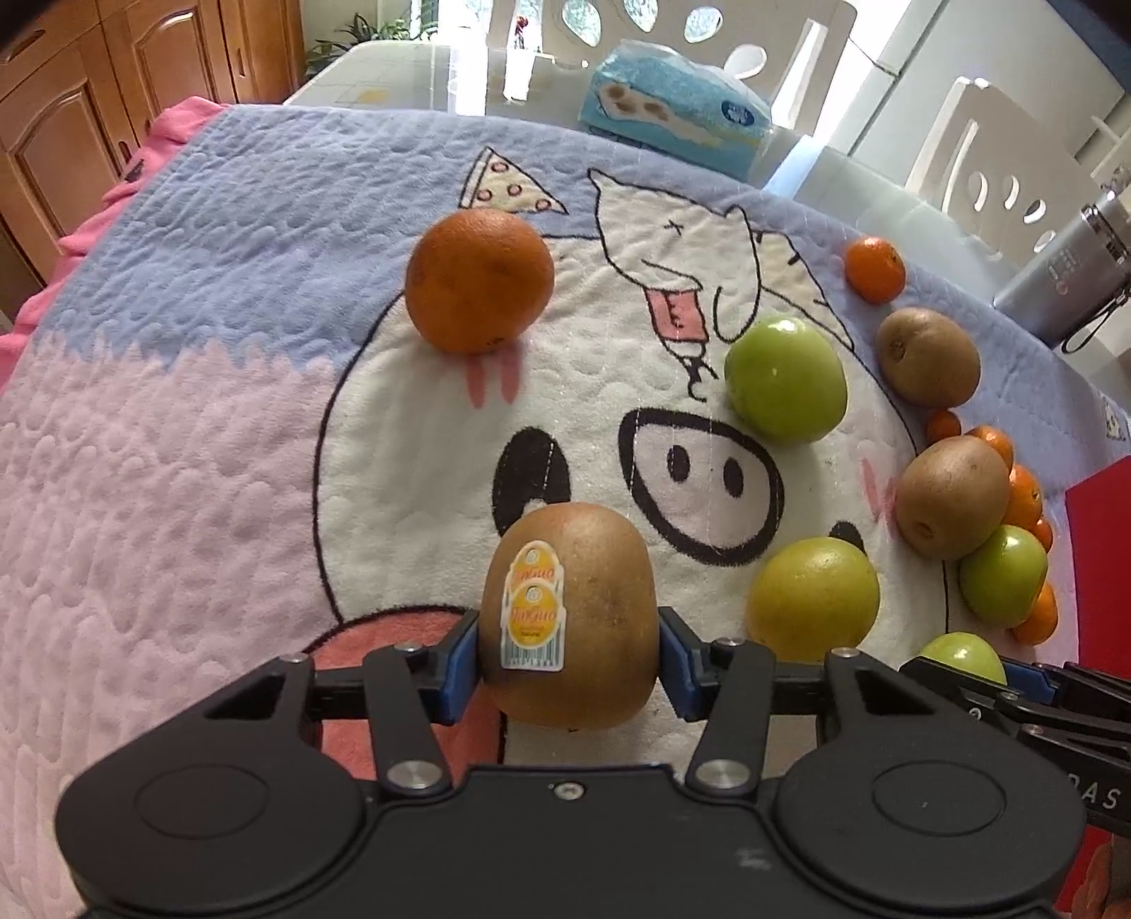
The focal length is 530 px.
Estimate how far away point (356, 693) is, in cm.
9.2
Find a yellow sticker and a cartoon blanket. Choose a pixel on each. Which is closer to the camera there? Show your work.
Yellow sticker: pixel (534, 615), depth ~ 12.4 cm
Cartoon blanket: pixel (177, 460), depth ~ 16.1 cm
Compare the depths: 12.4 < 16.1
Answer: yellow sticker
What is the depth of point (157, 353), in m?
0.173
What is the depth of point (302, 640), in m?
0.153
